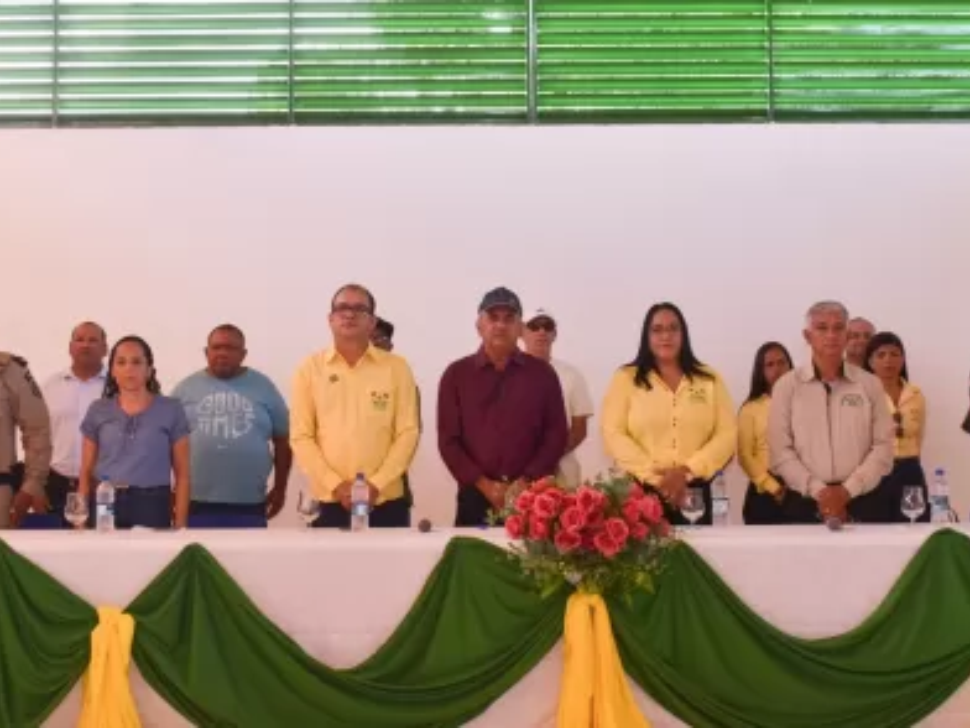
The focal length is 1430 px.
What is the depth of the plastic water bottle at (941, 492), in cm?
451.0
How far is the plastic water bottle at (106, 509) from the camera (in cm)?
437.1
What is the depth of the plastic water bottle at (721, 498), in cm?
471.9
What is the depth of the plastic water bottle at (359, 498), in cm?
435.9
